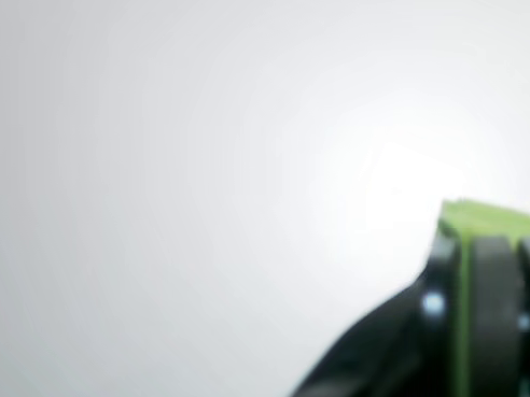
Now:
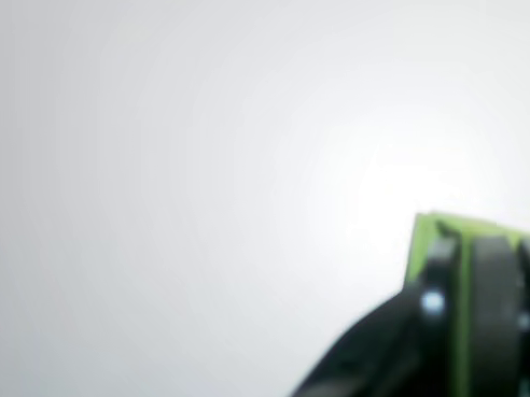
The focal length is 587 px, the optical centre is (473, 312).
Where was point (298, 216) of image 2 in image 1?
[291, 214]
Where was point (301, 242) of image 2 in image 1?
[293, 243]
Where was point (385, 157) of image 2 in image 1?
[388, 150]
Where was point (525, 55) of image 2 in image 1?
out of view
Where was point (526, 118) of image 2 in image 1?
out of view
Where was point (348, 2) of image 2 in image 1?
out of view
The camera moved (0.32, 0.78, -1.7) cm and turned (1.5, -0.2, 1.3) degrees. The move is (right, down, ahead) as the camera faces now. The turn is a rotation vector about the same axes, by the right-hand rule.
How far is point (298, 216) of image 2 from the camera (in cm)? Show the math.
Match in image 1: (291, 214)
Lens distortion: small
With the camera's turn undone = (291, 214) rotated by (-1.5, 0.2, -1.3) degrees = (292, 234)
Shift in y = 234 - 216 = 18 px
Pixels from centre = 234 - 312 = -78 px
Depth = (focal length * move down - pixels from centre * move ahead) / shift = (587 * 0.78 - (-78) * (-1.7)) / 18 = (457.86 - 132.6) / 18 = 325.26 / 18 = 18.1 cm
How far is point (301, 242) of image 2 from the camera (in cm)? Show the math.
Match in image 1: (293, 243)
Lens distortion: small
With the camera's turn undone = (293, 243) rotated by (-1.5, 0.2, -1.3) degrees = (294, 263)
Shift in y = 263 - 242 = 21 px
Pixels from centre = 263 - 312 = -49 px
Depth = (focal length * move down - pixels from centre * move ahead) / shift = (587 * 0.78 - (-49) * (-1.7)) / 21 = (457.86 - 83.3) / 21 = 374.56 / 21 = 17.8 cm
